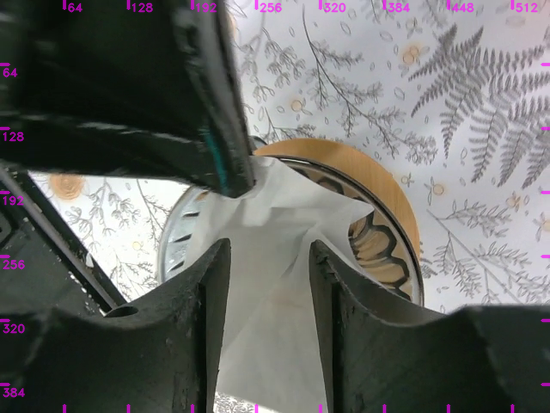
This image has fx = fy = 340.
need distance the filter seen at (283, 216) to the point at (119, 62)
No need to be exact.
roughly 86 millimetres
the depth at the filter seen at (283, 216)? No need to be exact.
roughly 141 millimetres
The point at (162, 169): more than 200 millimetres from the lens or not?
no
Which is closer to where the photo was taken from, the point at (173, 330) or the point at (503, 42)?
the point at (173, 330)
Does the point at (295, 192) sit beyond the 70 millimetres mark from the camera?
yes
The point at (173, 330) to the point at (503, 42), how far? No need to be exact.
roughly 302 millimetres
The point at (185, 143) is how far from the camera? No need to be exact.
roughly 99 millimetres
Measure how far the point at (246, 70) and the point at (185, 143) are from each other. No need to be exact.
roughly 208 millimetres
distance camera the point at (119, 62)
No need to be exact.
roughly 72 millimetres
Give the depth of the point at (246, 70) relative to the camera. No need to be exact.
roughly 283 millimetres
